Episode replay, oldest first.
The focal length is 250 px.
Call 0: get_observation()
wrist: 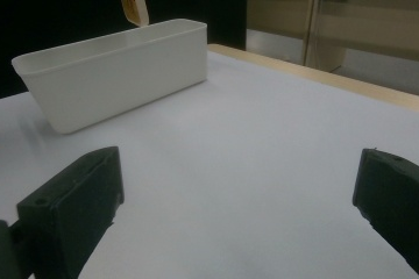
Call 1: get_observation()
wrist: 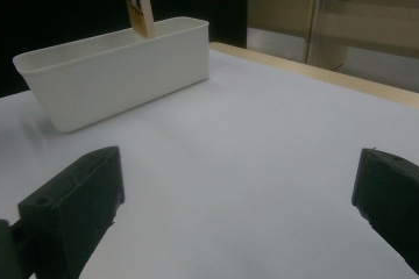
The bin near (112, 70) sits 13.6 inches from the camera.
